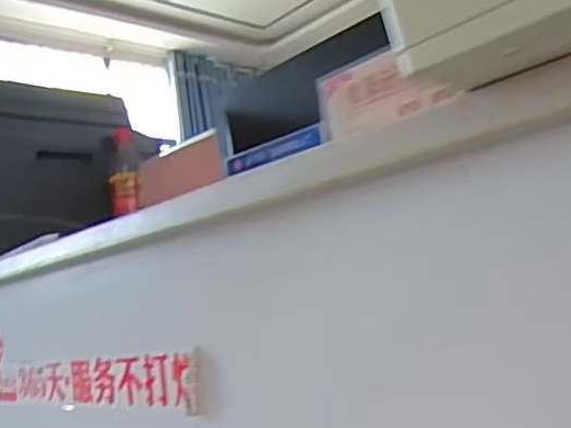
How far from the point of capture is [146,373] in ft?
2.128

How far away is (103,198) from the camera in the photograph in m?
1.152

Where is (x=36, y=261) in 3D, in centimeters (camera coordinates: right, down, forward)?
(-30.4, 5.8, 79.3)

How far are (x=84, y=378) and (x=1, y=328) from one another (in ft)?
0.872

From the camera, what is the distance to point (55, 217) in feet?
3.609

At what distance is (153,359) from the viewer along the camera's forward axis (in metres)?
0.638

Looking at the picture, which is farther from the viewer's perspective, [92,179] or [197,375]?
[92,179]

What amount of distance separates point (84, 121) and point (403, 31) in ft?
3.007

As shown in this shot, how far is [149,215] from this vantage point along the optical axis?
1.985 feet

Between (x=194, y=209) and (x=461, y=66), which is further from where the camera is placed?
(x=194, y=209)

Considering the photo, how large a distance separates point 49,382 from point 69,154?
1.460 feet

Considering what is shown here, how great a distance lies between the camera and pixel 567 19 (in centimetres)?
27.1

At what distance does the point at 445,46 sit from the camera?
31.0 centimetres

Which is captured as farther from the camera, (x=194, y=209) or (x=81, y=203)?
(x=81, y=203)

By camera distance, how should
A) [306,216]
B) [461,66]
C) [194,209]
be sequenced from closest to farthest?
[461,66]
[194,209]
[306,216]

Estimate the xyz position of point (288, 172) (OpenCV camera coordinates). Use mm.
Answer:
(2, -35, 545)

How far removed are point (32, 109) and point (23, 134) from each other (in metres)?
0.048

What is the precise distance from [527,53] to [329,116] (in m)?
0.460

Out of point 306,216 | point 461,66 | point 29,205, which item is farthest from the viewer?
point 29,205

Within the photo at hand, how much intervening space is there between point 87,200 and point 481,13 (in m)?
0.951

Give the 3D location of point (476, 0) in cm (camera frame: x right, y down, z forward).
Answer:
(8.9, -10.0, 29.5)

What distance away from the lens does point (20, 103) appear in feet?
3.606

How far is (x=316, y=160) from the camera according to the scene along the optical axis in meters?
0.521
